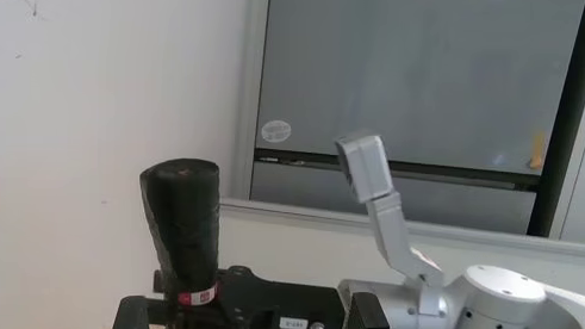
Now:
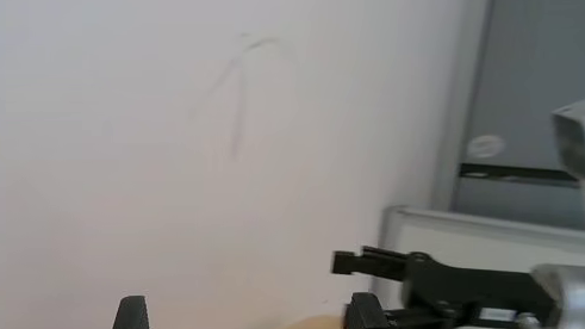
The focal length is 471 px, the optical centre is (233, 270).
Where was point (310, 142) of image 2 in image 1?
[81, 123]
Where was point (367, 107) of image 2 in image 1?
[150, 85]
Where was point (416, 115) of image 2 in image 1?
[207, 96]
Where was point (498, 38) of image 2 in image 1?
[281, 24]
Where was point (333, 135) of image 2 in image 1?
[110, 115]
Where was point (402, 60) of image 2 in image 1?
[186, 35]
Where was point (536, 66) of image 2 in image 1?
[315, 54]
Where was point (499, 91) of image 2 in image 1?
[285, 76]
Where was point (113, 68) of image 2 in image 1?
out of view
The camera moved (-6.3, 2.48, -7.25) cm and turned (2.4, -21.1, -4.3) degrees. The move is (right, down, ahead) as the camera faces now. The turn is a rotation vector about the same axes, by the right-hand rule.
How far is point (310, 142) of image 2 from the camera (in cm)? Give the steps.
In image 1: (81, 123)
Lens distortion: small
Corrected for the turn = (81, 123) rotated by (-2.4, 21.1, 4.3) degrees = (270, 146)
Shift in x = 270 − 310 = -40 px
Pixels from centre = 270 − 233 = 37 px
Depth = (focal length × move right − pixels from centre × move ahead) / shift = (471 × (-6.3) − 37 × (-7.25)) / (-40) = (-2967.3 − (-268.25)) / (-40) = -2699.05 / (-40) = 67.5 cm
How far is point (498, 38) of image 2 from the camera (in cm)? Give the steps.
In image 1: (281, 24)
Lens distortion: small
Corrected for the turn = (281, 24) rotated by (-2.4, 21.1, 4.3) degrees = (489, 32)
Shift in x = 489 − 498 = -9 px, too small to triangulate
Depth ≈ 95.9 cm
